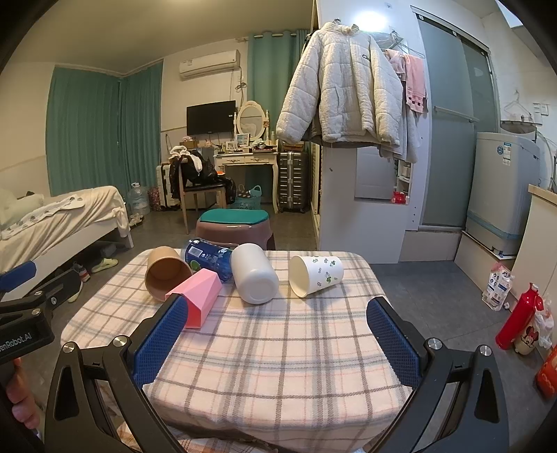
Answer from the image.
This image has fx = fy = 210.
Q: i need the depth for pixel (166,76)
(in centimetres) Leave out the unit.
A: 231.8
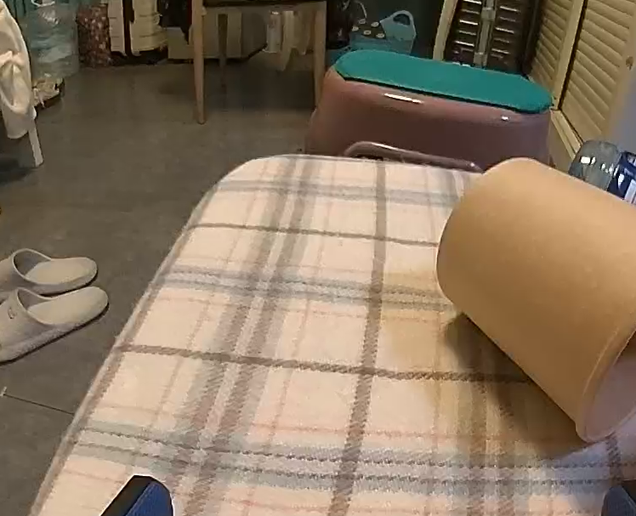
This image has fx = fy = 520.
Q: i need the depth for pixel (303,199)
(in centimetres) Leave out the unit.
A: 30.5
